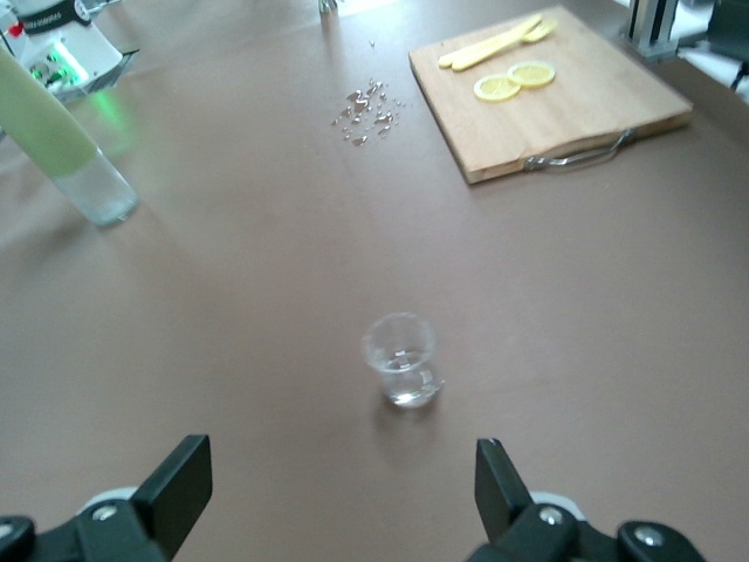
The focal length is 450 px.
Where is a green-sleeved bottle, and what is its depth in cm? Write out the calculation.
Location: (60, 143)
Edges: (33, 160), (75, 120)
Size in the image = sqrt((75 - 33)**2 + (160 - 120)**2) = 58 px
Physical size ~ 6.9 cm
Depth = focal length * physical size / size in the image = 450 * 6.9 / 58 = 53.5 cm
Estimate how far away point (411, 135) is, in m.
0.579
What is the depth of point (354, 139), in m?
0.605
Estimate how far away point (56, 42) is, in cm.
94.1
